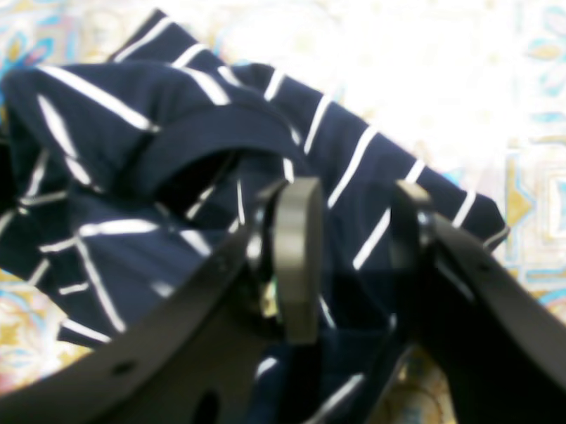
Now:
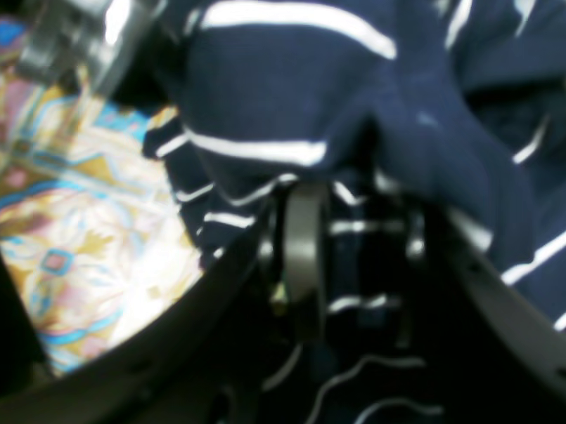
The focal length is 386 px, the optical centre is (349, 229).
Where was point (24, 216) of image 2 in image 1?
out of view
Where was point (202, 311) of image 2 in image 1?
on the gripper
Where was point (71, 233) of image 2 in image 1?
out of view
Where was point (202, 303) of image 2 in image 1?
on the gripper
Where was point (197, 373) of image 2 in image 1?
on the gripper
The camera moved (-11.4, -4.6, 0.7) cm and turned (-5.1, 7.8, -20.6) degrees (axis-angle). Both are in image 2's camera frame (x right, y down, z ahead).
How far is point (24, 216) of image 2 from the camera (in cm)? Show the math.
Match in image 1: out of view, so can't triangulate
Estimated depth ≈ 19.6 cm
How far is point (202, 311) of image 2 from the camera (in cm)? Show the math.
Match in image 1: it moves with the camera, so can't triangulate
Estimated depth ≈ 7.1 cm
